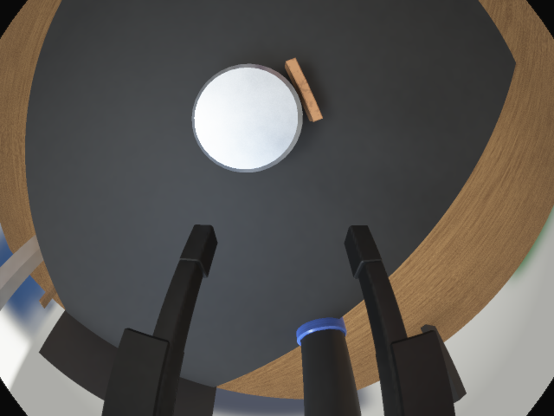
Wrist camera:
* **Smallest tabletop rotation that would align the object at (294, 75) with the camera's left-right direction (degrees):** 65
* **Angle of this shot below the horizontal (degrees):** 64
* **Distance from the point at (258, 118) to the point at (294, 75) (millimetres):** 45
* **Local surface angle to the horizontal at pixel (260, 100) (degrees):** 0
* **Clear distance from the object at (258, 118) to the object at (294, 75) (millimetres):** 4
